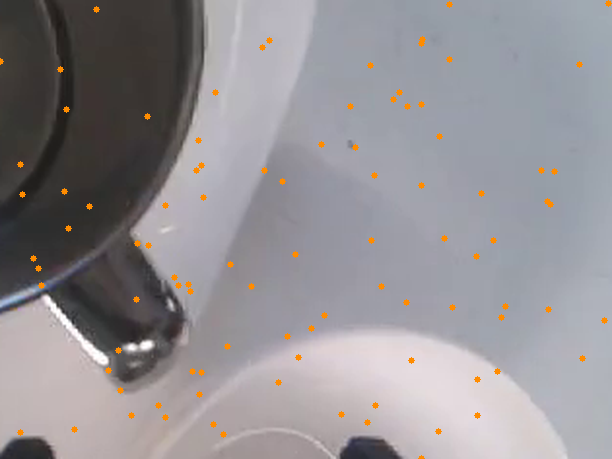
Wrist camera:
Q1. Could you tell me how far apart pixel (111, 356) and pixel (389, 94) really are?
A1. 12.9 centimetres

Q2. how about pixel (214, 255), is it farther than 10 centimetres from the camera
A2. yes

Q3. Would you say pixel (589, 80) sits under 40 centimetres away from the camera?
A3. yes

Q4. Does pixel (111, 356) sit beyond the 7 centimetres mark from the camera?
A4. yes

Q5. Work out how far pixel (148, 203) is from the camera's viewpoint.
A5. 13.7 centimetres

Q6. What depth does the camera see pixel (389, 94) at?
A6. 24.8 centimetres

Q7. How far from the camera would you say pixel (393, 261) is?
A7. 25.0 centimetres

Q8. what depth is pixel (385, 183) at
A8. 24.9 centimetres

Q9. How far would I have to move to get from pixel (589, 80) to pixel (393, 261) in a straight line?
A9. 7.7 centimetres

